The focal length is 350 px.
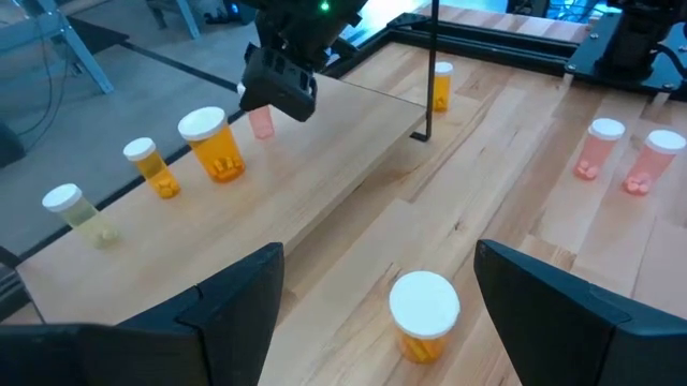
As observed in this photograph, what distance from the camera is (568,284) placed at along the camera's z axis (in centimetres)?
7.3

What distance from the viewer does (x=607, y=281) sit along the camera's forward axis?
0.287 meters

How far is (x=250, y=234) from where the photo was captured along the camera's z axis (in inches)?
12.32

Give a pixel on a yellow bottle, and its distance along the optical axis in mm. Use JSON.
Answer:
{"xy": [66, 206], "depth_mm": 284}

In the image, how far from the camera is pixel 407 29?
2.072 ft

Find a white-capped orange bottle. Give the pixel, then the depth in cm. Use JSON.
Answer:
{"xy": [423, 314], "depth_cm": 22.2}

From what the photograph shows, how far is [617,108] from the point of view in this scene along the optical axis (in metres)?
0.437

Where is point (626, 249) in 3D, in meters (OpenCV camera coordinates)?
(0.248, 0.047, 0.305)

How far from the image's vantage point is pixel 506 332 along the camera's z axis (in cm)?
8.9

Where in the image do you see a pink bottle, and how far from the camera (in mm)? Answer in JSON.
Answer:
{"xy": [261, 122], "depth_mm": 393}

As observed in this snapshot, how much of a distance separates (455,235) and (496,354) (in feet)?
0.369

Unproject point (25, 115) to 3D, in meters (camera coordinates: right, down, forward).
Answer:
(-2.321, -0.585, 2.481)

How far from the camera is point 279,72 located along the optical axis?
0.250 meters

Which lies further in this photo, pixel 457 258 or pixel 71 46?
pixel 71 46

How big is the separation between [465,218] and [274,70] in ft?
0.755

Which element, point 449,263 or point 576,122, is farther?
point 576,122

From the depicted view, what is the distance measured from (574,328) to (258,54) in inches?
9.77

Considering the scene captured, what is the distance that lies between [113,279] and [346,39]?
523mm

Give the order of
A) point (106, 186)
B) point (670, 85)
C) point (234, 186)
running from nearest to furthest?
1. point (234, 186)
2. point (670, 85)
3. point (106, 186)

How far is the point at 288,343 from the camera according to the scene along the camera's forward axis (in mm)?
287
